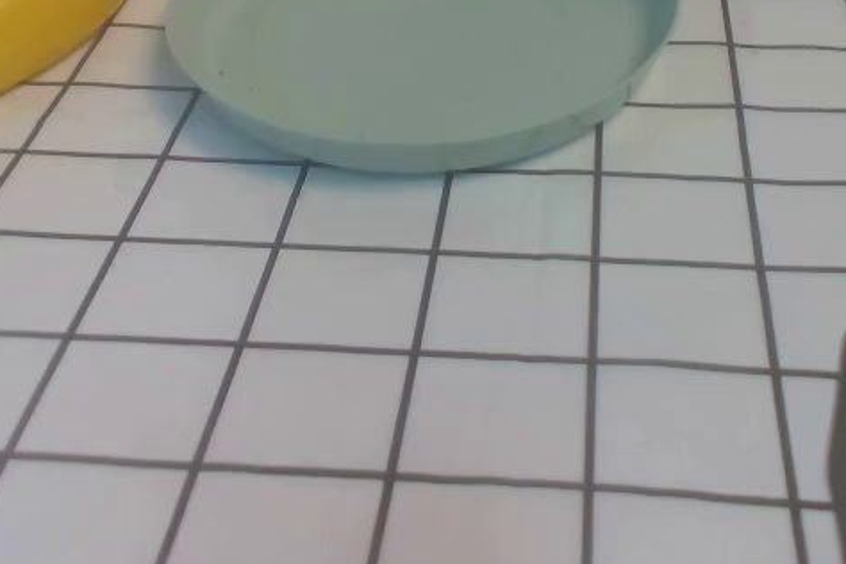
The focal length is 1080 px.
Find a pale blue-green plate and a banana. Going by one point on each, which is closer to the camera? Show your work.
Pale blue-green plate: pixel (397, 27), depth ≈ 42.4 cm
Banana: pixel (20, 13), depth ≈ 38.2 cm
Depths: 38.2 < 42.4
Closer: banana
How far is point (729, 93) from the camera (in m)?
0.395
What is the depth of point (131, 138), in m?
0.379
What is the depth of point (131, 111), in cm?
39.1
